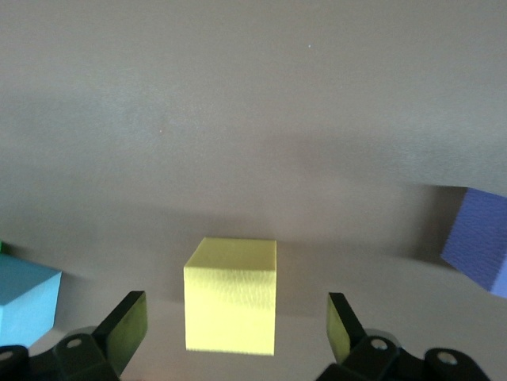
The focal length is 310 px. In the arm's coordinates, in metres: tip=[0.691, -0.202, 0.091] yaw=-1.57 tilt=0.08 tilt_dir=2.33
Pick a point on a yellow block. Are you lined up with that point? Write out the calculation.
Yellow block: at (230, 296)
Where the gripper would land: (243, 281)
Error right in the image ≈ -0.009 m
Error up in the image ≈ -0.010 m
Image right, in the arm's axes = (cos(yaw), sin(yaw)) = (cos(-1.57), sin(-1.57)) = (0.001, -1.000)
Image up, in the arm's axes = (-sin(yaw), cos(yaw)) = (1.000, 0.001)
Move = error right × image right + error up × image up = -0.009 × (0.001, -1.000) + (-0.010) × (1.000, 0.001) = (-0.010, 0.009) m
New position = tip + move = (0.691, -0.202) + (-0.010, 0.009) = (0.681, -0.193) m
Length of the move = √((-0.010)² + 0.009²) = 0.013 m
Lined up (within 0.02 m)? 0.013 < 0.02, so yes
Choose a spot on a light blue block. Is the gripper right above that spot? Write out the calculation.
Light blue block: at (25, 300)
Where the gripper would land: (243, 281)
Error right in the image ≈ -0.174 m
Error up in the image ≈ -0.027 m
Image right, in the arm's axes = (cos(yaw), sin(yaw)) = (cos(-1.57), sin(-1.57)) = (0.001, -1.000)
Image up, in the arm's axes = (-sin(yaw), cos(yaw)) = (1.000, 0.001)
Move = error right × image right + error up × image up = -0.174 × (0.001, -1.000) + (-0.027) × (1.000, 0.001) = (-0.027, 0.174) m
New position = tip + move = (0.691, -0.202) + (-0.027, 0.174) = (0.664, -0.028) m
Length of the move = √((-0.027)² + 0.174²) = 0.176 m
Lined up (within 0.02 m)? 0.176 ≥ 0.02, so no
